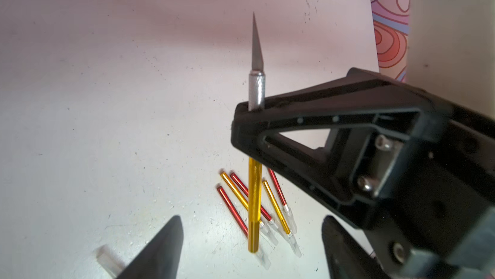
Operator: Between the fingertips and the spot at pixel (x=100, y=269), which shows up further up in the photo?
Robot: The fingertips
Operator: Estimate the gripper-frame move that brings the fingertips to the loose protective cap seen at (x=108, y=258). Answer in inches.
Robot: 5.4 inches to the left, 4.4 inches down, 2.0 inches forward
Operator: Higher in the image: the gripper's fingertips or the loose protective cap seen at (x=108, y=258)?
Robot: The gripper's fingertips
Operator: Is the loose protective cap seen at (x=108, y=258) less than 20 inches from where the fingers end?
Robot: Yep
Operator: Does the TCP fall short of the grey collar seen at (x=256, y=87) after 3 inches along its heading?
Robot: Nope
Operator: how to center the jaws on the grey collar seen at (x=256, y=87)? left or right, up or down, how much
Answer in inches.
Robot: 0.1 inches to the right, 2.2 inches up
